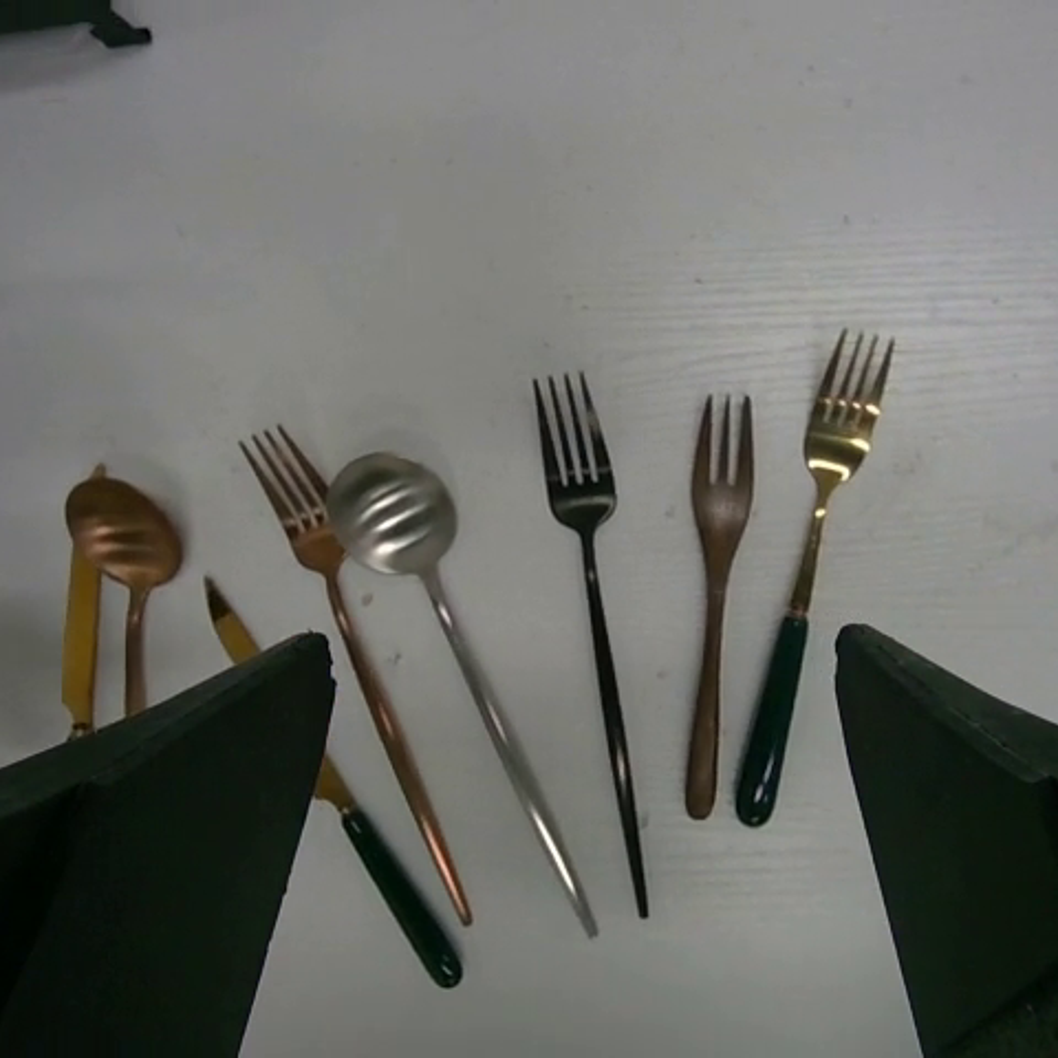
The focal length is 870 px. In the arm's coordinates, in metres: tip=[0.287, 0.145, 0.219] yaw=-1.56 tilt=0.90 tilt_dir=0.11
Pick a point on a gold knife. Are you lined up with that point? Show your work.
Gold knife: pixel (82, 611)
Where the gripper would land if lowered straight down: (666, 593)
Error right in the picture ≈ -0.251 m
Error up in the picture ≈ -0.006 m
Picture right, in the arm's axes = (cos(yaw), sin(yaw)) = (cos(-1.56), sin(-1.56)) = (0.011, -1.000)
Picture up, in the arm's axes = (-sin(yaw), cos(yaw)) = (1.000, 0.011)
Move = error right × picture right + error up × picture up = -0.251 × (0.011, -1.000) + (-0.006) × (1.000, 0.011) = (-0.009, 0.251) m
Target = tip + move = (0.287, 0.145) + (-0.009, 0.251) = (0.278, 0.396) m
Distance to move = √((-0.009)² + 0.251²) = 0.251 m
Lined up (within 0.02 m)? 0.251 ≥ 0.02, so no
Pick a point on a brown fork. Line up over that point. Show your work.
Brown fork: pixel (724, 494)
Where the gripper would land if lowered straight down: (666, 593)
Error right in the picture ≈ 0.023 m
Error up in the picture ≈ 0.038 m
Picture right, in the arm's axes = (cos(yaw), sin(yaw)) = (cos(-1.56), sin(-1.56)) = (0.011, -1.000)
Picture up, in the arm's axes = (-sin(yaw), cos(yaw)) = (1.000, 0.011)
Move = error right × picture right + error up × picture up = 0.023 × (0.011, -1.000) + 0.038 × (1.000, 0.011) = (0.038, -0.023) m
Target = tip + move = (0.287, 0.145) + (0.038, -0.023) = (0.325, 0.122) m
Distance to move = √(0.038² + (-0.023)²) = 0.044 m
Lined up before moving (within 0.02 m)? 0.044 ≥ 0.02, so no
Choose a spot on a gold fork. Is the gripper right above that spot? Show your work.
Gold fork: pixel (845, 413)
Where the gripper would land if lowered straight down: (666, 593)
Error right in the picture ≈ 0.069 m
Error up in the picture ≈ 0.067 m
Picture right, in the arm's axes = (cos(yaw), sin(yaw)) = (cos(-1.56), sin(-1.56)) = (0.011, -1.000)
Picture up, in the arm's axes = (-sin(yaw), cos(yaw)) = (1.000, 0.011)
Move = error right × picture right + error up × picture up = 0.069 × (0.011, -1.000) + 0.067 × (1.000, 0.011) = (0.068, -0.068) m
Target = tip + move = (0.287, 0.145) + (0.068, -0.068) = (0.355, 0.077) m
Distance to move = √(0.068² + (-0.068)²) = 0.096 m
Lined up (within 0.02 m)? 0.096 ≥ 0.02, so no
